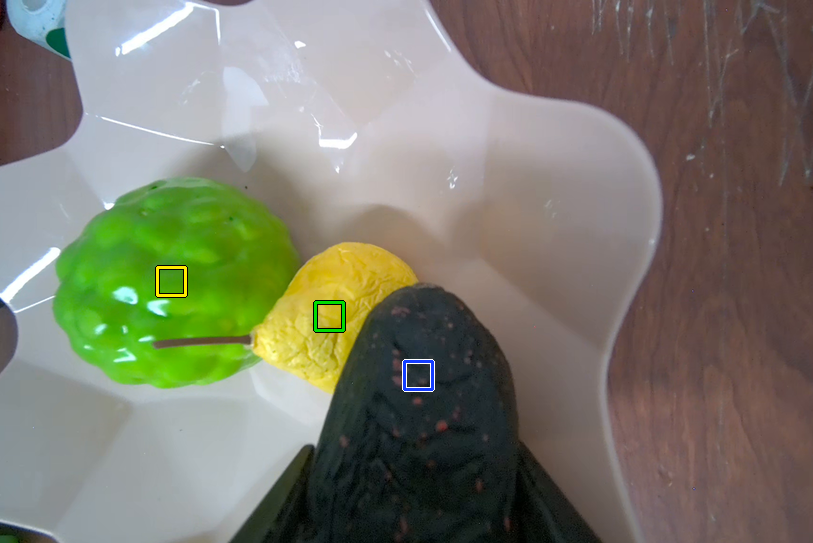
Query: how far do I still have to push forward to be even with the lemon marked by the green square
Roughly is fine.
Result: roughly 24 mm
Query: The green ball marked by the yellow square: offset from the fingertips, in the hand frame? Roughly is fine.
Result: left: 70 mm; up: 44 mm; forward: 24 mm
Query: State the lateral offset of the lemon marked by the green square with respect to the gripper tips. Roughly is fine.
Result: left: 25 mm
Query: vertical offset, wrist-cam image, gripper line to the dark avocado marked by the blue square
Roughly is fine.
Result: up: 38 mm
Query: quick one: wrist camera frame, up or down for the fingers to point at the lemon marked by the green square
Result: up
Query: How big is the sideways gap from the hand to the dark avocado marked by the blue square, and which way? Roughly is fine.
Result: right: 2 mm
